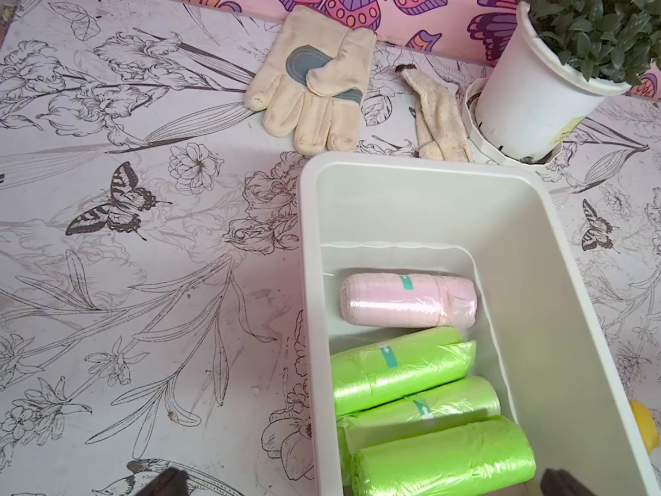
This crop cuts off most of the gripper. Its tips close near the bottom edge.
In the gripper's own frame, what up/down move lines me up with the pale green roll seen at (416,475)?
5.4 inches down

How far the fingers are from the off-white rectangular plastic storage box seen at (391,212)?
9.5 inches

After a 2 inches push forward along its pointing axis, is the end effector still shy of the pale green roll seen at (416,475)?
Yes

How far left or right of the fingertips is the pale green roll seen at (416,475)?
1.3 inches to the right

